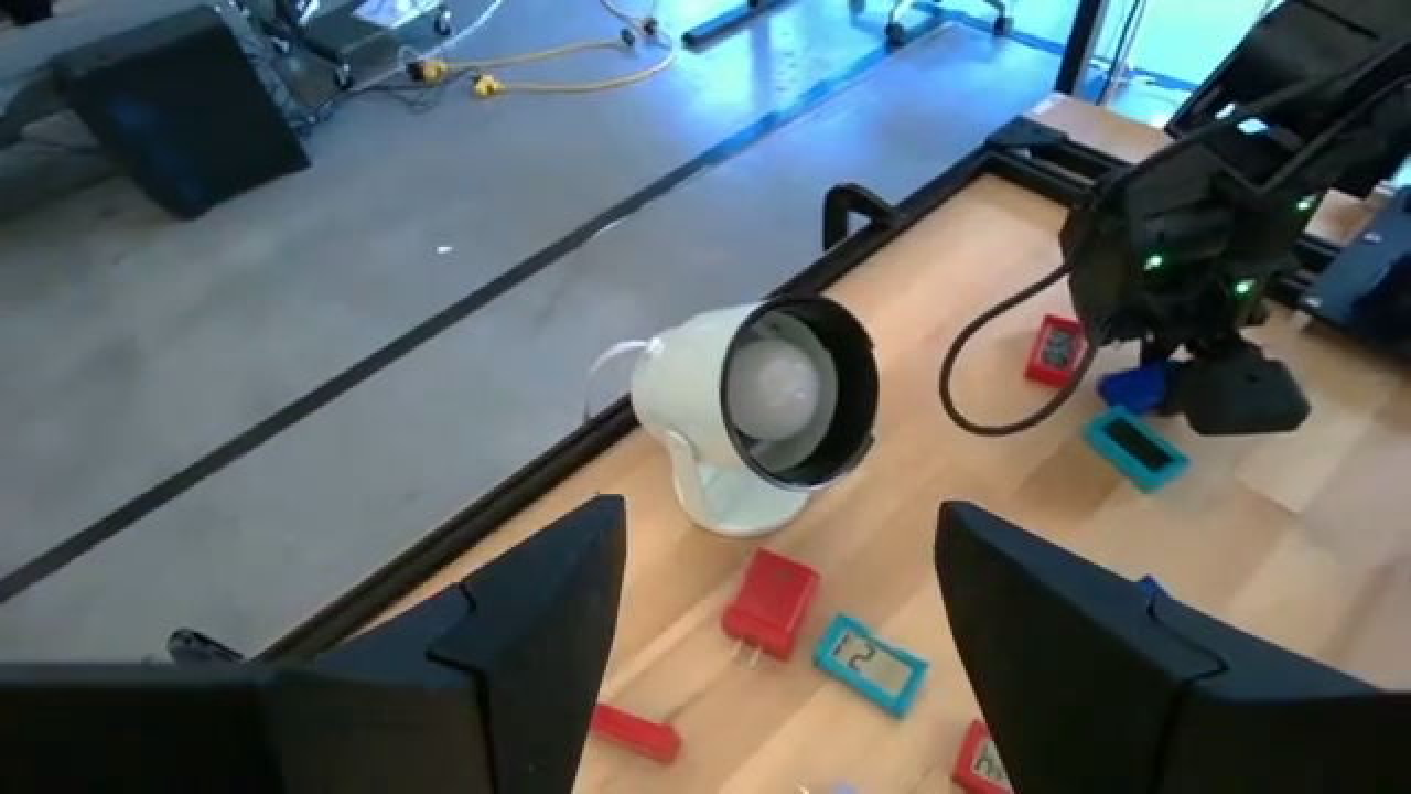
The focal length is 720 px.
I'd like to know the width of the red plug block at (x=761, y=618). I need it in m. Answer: roughly 0.041 meters
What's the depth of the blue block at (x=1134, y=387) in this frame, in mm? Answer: I'd estimate 533 millimeters.
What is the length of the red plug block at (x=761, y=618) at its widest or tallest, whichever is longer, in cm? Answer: It comes to about 5.9 centimeters.
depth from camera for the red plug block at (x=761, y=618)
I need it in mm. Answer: It's 444 millimeters away.
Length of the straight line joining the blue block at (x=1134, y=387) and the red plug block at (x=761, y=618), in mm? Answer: I get 334 millimeters.
